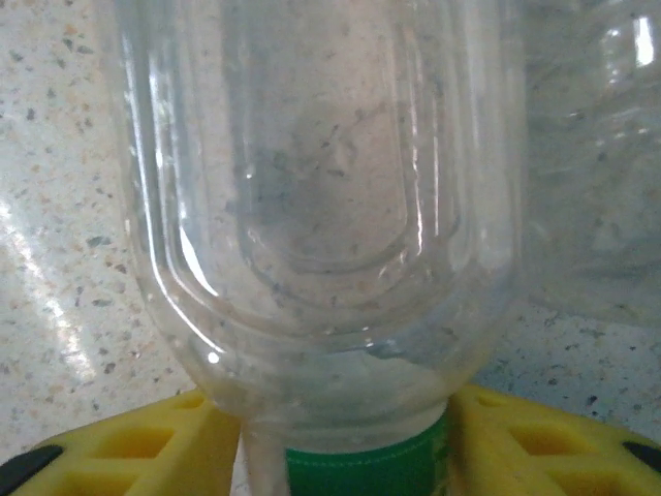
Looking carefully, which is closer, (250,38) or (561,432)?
(561,432)

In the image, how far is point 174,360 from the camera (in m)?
0.11

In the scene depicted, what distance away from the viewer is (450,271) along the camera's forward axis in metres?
0.11

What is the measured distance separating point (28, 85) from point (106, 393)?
0.267 feet

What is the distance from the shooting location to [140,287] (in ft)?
0.35

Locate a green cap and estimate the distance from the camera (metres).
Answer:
[362,481], 0.061 metres

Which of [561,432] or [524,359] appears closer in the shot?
[561,432]

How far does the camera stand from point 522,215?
4.18 inches

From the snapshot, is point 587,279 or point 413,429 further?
point 587,279

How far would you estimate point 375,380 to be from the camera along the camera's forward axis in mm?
65

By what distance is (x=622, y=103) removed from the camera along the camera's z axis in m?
0.10

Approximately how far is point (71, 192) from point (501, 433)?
111 mm

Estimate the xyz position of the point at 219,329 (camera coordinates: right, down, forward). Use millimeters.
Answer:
(-30, 20, 107)

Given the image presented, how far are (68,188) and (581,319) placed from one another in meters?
0.14

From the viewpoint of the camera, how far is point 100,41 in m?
0.10

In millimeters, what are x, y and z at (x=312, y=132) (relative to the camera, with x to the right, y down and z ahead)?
(-5, -30, 102)

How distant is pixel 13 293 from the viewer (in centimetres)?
10.5
